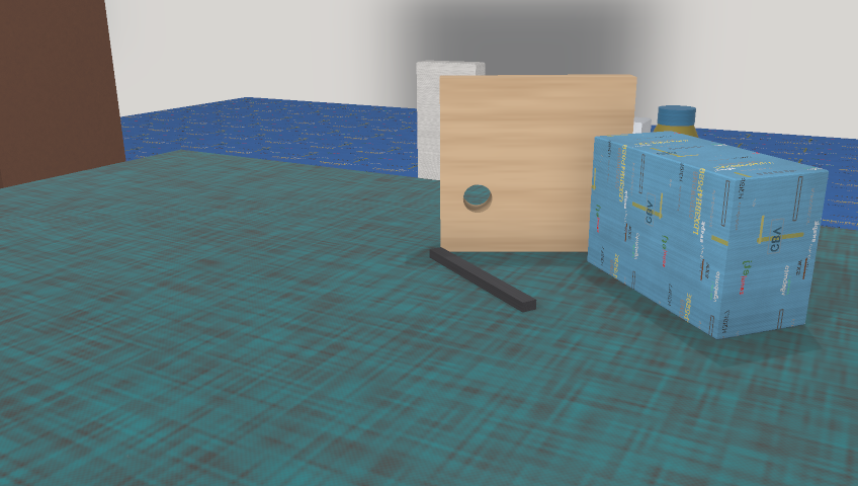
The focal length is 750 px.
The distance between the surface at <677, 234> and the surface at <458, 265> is 150 mm.
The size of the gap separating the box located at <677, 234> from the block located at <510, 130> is 12 mm.
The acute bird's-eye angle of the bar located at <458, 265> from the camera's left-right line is 62 deg.
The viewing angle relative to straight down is 72 deg.
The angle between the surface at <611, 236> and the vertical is 0 deg.
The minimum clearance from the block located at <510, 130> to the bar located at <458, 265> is 8 mm.
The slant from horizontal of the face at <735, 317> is 90 deg.
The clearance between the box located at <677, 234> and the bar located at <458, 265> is 74 mm.
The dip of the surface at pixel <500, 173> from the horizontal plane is 90 deg.
